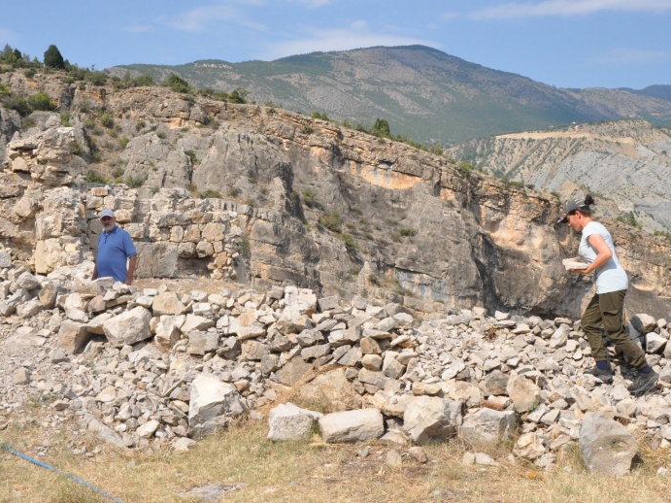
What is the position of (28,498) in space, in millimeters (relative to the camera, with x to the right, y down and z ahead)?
(-2032, 1636, 4406)

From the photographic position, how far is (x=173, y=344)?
21.3 feet

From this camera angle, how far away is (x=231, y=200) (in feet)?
88.9

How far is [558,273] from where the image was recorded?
125 ft

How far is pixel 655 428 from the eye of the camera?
16.6 feet

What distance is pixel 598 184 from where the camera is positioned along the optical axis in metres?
74.5

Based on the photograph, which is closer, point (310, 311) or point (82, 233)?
point (310, 311)

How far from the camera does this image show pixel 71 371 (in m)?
6.16

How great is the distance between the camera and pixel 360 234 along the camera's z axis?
31849 mm

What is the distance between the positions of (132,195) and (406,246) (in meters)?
21.8

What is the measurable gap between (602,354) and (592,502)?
5.50 feet

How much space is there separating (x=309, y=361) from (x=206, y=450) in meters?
1.37

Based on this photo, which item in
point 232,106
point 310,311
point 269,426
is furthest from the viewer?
point 232,106

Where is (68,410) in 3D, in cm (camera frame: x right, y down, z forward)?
(-225, 134, 560)

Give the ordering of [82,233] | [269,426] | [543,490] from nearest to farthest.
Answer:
1. [543,490]
2. [269,426]
3. [82,233]

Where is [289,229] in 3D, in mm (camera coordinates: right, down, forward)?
(-1818, -871, 26409)

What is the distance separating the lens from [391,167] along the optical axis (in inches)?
1441

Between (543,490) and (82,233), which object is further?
(82,233)

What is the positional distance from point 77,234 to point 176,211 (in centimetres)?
274

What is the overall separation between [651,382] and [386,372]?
7.22ft

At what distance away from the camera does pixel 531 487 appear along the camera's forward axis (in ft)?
14.5

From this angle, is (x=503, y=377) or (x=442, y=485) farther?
(x=503, y=377)

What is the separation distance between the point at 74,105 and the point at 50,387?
1236 inches
